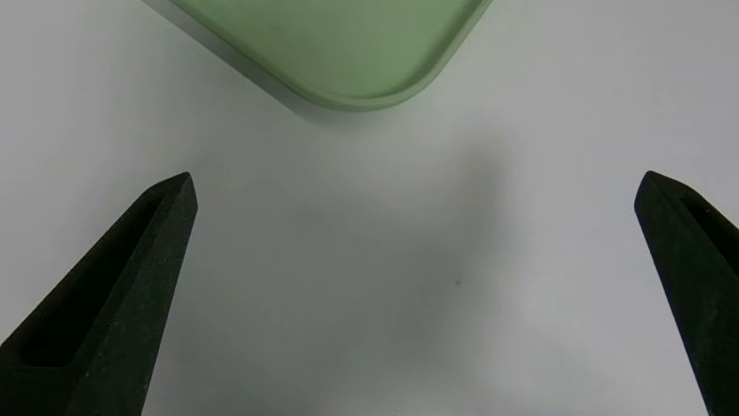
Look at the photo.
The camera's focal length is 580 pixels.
### how much further is the point at (227, 62) than the point at (128, 413) from the cam
A) 4 inches B) 2 inches
A)

### From where this photo was taken, how far away is the point at (236, 52)?
A) 17 inches B) 35 inches C) 8 inches
C)

### Which one is deeper in the image, the point at (735, 147) or the point at (431, 276)?
A) the point at (431, 276) B) the point at (735, 147)
B)

### Please report the distance between the lens and the point at (386, 164).
A) 4 inches B) 8 inches
B)

### Along the viewing direction, how far away is the point at (485, 164)?
A) 8 inches B) 17 inches
A)

### Distance between the point at (236, 52) and the point at (735, 147) please
A) 2 inches B) 1 inch C) 8 inches D) 4 inches
C)

